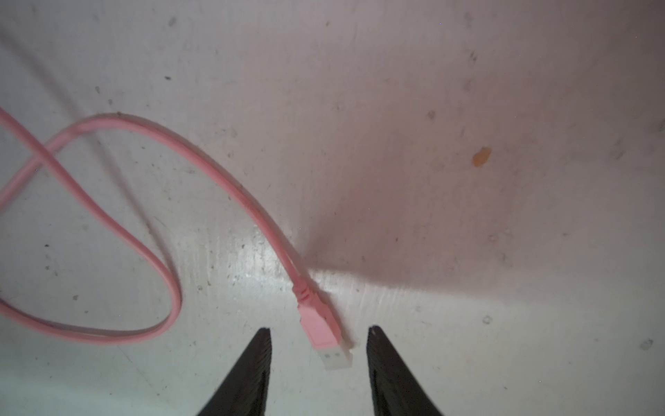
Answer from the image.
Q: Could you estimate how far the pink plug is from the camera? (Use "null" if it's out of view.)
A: 0.12m
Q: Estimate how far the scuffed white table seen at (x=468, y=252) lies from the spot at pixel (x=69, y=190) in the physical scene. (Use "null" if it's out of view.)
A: 0.19m
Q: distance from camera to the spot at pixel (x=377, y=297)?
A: 0.12m
